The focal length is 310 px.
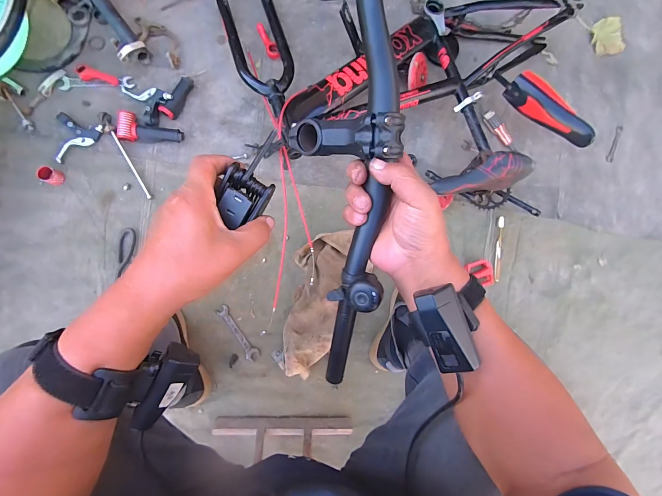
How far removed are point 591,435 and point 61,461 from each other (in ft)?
1.28

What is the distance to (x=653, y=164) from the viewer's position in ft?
3.21

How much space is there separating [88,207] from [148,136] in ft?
0.68

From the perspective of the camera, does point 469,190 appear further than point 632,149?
No

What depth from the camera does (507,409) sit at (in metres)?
0.26

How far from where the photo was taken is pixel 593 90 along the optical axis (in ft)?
2.98

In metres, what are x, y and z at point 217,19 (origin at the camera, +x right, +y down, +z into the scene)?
(-0.268, -0.542, 0.727)

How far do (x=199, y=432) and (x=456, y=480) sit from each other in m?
0.60

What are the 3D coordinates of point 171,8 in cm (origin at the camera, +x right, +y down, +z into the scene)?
(-37.1, -55.9, 71.3)

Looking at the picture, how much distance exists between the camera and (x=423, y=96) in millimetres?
733

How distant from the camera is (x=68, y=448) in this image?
0.21m

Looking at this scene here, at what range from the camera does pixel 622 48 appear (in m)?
0.91

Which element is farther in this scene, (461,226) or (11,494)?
(461,226)

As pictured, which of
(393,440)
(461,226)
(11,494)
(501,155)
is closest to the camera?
(11,494)

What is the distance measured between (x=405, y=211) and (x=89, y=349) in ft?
0.86

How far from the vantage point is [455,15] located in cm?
77.8

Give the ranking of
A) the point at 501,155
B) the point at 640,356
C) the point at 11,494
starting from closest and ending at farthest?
the point at 11,494 → the point at 501,155 → the point at 640,356

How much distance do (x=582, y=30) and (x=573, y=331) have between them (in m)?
0.89

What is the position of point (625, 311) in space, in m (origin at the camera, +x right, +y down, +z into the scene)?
(0.887, 0.191, 0.924)

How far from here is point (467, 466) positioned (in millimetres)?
310

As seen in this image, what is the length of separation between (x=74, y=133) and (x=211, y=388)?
2.113 ft

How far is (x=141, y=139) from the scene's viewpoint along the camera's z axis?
2.267 feet

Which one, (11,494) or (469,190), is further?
(469,190)
